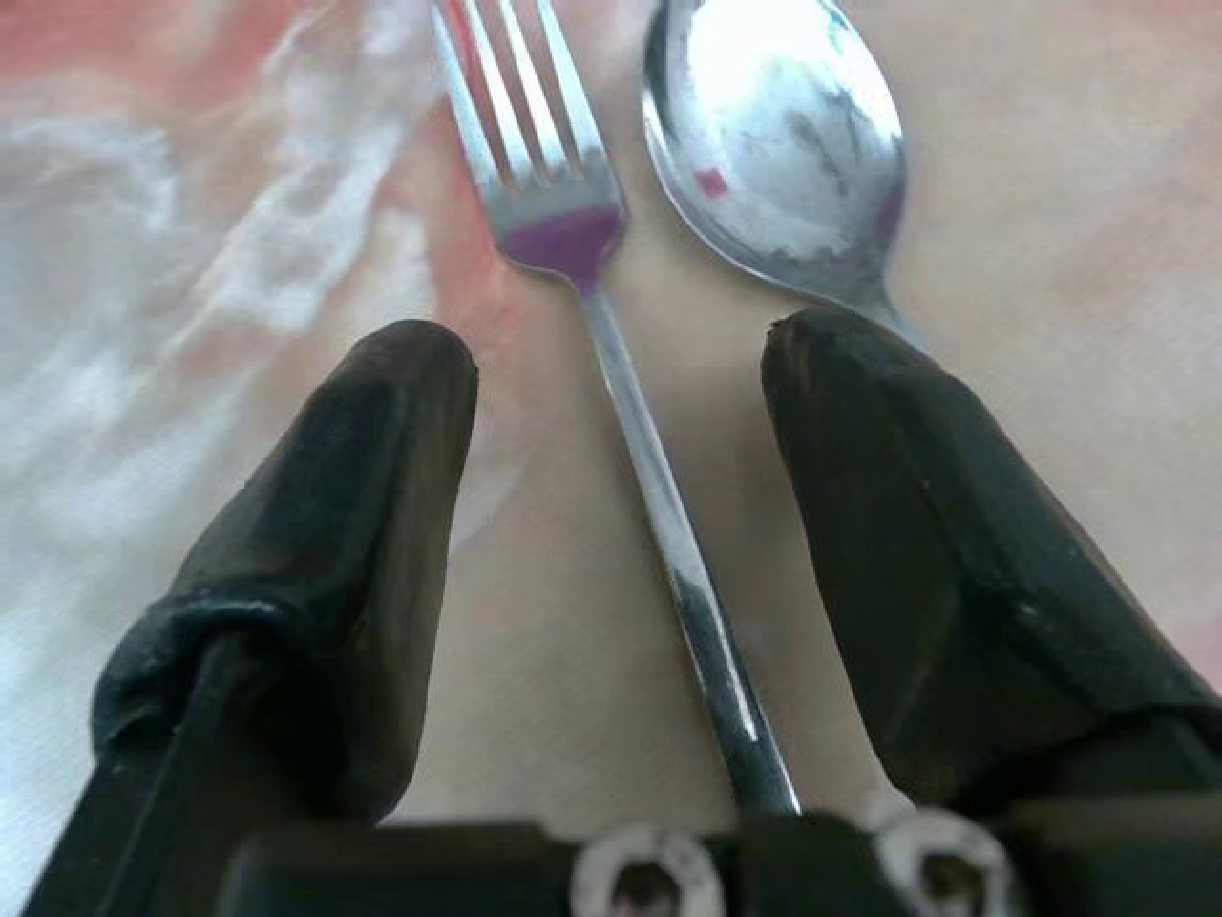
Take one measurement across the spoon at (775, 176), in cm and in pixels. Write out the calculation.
Real size: about 3.8 cm
Edge pixels: (664, 187), (904, 164)
Size in the image = sqrt((904 - 664)^2 + (187 - 164)^2) = 241 px
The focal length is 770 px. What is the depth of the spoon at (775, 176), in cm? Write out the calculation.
Depth = focal length * real size / size in the image = 770 * 3.8 / 241 = 12.1 cm
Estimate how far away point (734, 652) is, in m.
0.10
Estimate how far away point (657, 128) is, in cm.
12.3
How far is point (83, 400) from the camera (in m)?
0.13
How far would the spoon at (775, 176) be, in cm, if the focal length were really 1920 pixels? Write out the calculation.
Depth = focal length * real size / size in the image = 1920 * 3.8 / 241 = 30.3 cm
